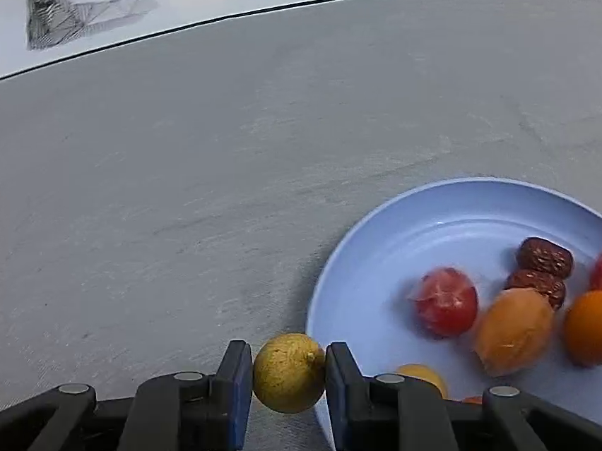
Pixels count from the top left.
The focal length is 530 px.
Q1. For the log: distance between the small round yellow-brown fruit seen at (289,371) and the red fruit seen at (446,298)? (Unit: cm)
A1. around 11.2cm

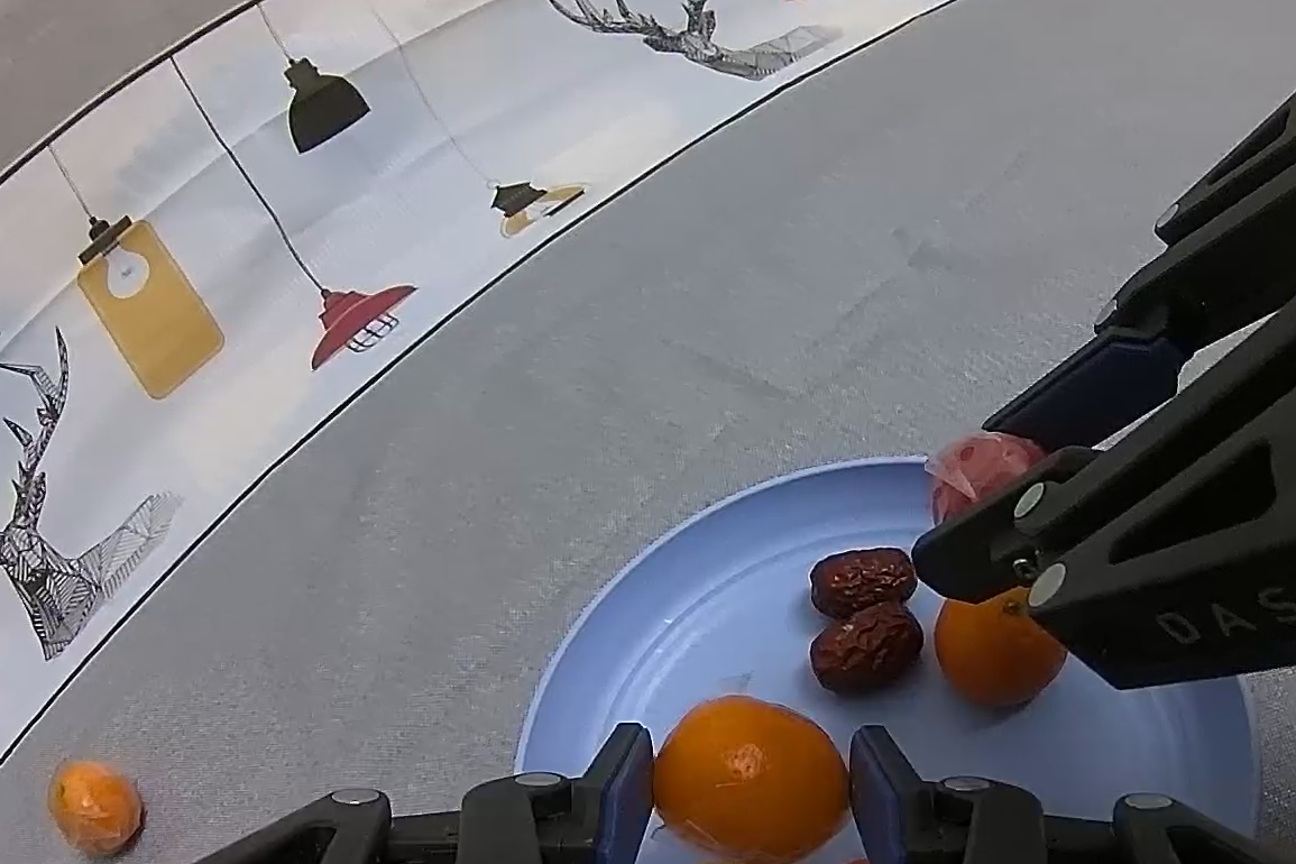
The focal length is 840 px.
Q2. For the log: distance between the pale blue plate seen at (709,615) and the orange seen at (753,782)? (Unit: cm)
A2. around 12.2cm

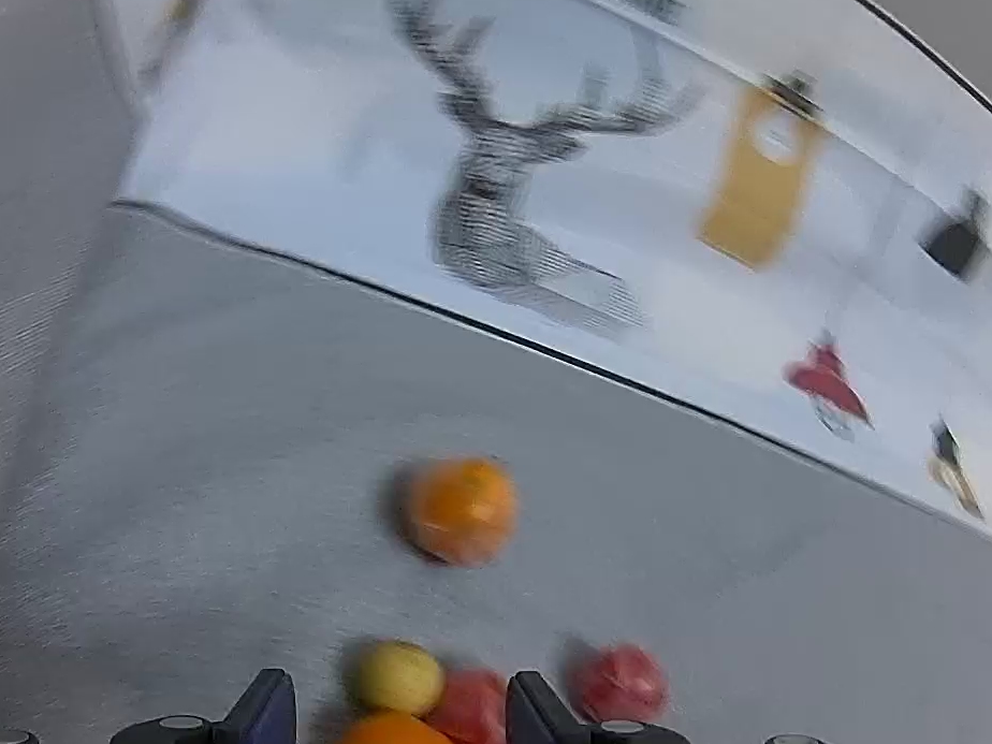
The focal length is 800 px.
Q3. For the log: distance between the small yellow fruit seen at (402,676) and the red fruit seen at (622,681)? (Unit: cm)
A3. around 8.5cm

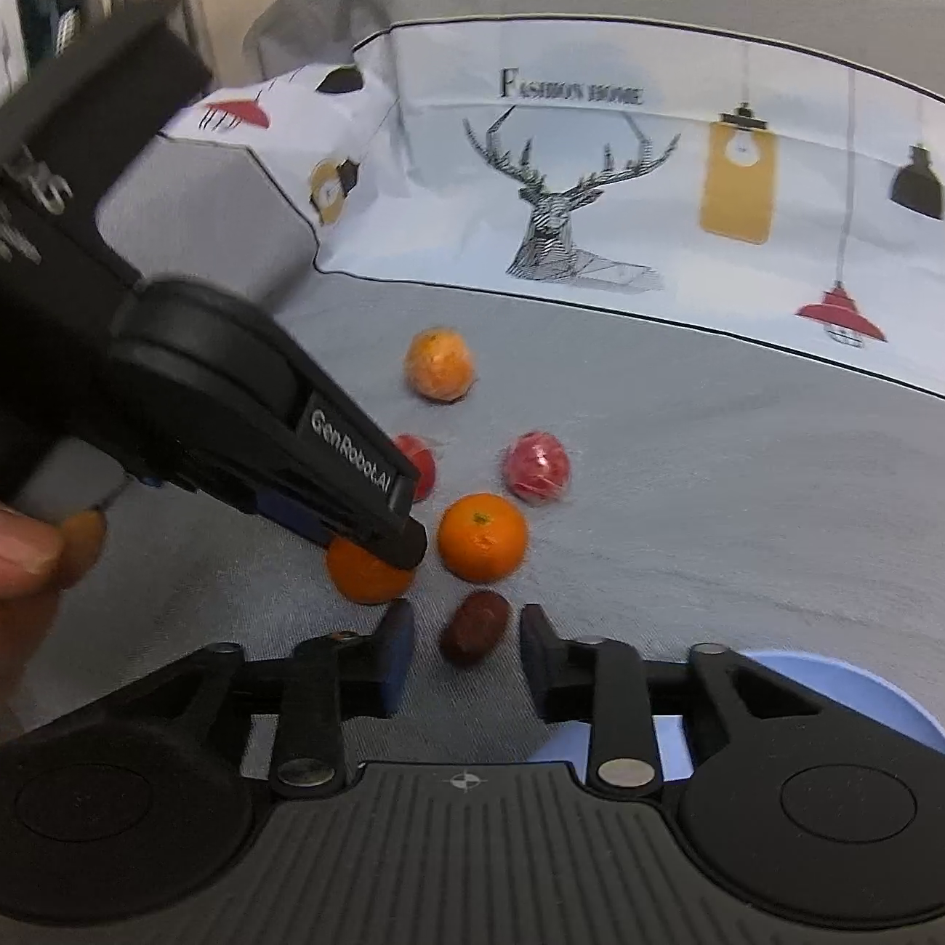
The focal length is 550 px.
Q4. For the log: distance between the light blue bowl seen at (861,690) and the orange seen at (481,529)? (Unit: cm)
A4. around 16.2cm

